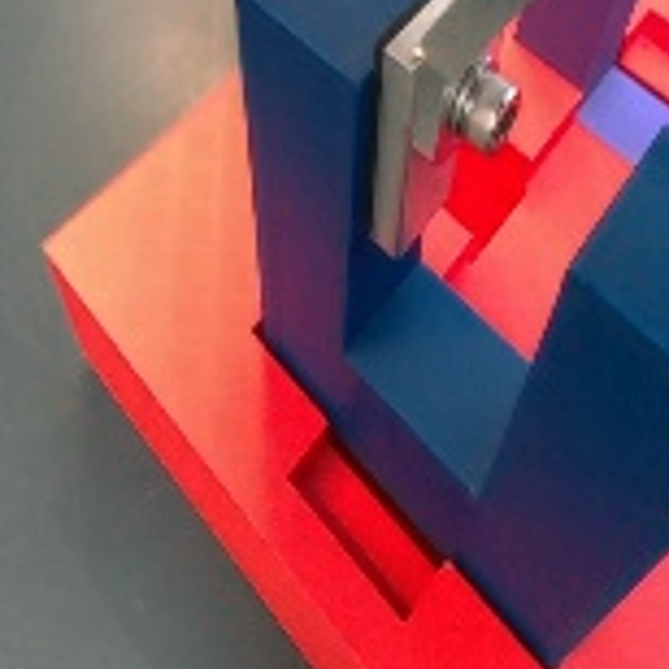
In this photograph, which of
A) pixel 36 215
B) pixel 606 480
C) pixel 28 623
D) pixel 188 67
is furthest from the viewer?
pixel 188 67

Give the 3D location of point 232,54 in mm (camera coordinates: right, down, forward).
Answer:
(-49, -100, 316)

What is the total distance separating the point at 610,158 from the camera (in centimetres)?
24.6

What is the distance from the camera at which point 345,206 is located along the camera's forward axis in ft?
0.449

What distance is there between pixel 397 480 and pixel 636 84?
16.5 cm

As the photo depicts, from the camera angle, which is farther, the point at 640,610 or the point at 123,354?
the point at 123,354

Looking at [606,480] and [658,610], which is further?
[658,610]

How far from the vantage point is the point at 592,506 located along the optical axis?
0.415 feet

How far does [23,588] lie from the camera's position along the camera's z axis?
0.218 m

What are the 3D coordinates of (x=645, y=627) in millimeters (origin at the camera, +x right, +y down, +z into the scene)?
(76, 54, 172)

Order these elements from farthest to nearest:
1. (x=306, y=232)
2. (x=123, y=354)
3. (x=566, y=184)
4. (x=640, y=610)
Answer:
(x=566, y=184) > (x=123, y=354) > (x=640, y=610) > (x=306, y=232)

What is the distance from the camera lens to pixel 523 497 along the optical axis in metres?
0.142

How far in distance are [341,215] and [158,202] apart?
9.6cm

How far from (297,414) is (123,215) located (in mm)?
76

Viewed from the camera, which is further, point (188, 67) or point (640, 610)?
point (188, 67)

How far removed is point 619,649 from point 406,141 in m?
0.111

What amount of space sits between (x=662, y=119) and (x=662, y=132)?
16.3cm

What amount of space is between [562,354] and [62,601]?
0.174 metres

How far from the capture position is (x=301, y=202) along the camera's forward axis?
0.486 ft

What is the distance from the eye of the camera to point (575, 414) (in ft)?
0.384

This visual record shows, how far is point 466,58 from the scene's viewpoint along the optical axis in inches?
4.32

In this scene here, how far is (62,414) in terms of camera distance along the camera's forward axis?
0.242 meters

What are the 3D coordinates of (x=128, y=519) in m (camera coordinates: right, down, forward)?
(-0.070, 0.047, 0.229)
